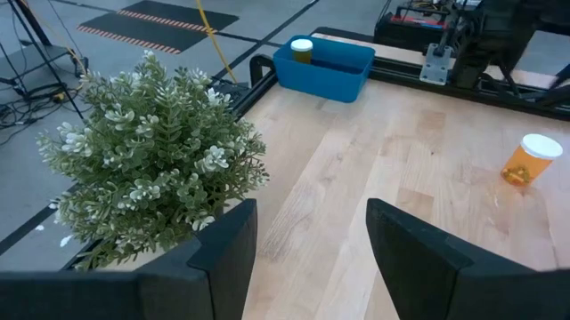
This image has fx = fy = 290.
- How far do you reckon the point at column 276, row 84 is from the point at column 459, row 52? [inches] Round it. Leave out the unit.
= 14
- Out of the point at column 302, row 255 and the point at column 37, row 80, which is closer in?
= point at column 302, row 255
- Measured from the camera, is the point at column 459, row 52 farther than the point at column 293, row 278?
= yes
- Who is nearer to the camera, the point at column 551, row 88 or the point at column 216, row 59?
= point at column 551, row 88
- If you stretched a string from the point at column 37, row 80 straight to the point at column 216, row 59, how long would it be? [inches] Round it. Leave out the unit.
= 56
- From the camera, how far is the point at column 276, row 84? [inches] Round it. Leave out the unit.
= 24
